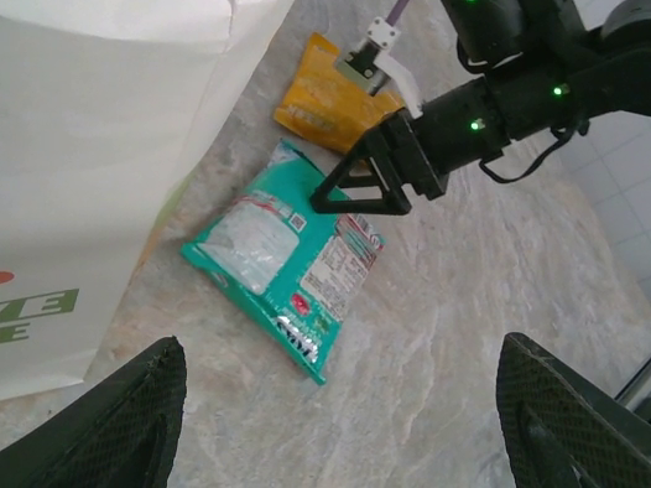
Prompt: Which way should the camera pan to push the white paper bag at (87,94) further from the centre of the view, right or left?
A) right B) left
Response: A) right

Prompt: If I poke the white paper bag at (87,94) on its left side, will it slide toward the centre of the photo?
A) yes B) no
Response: A) yes

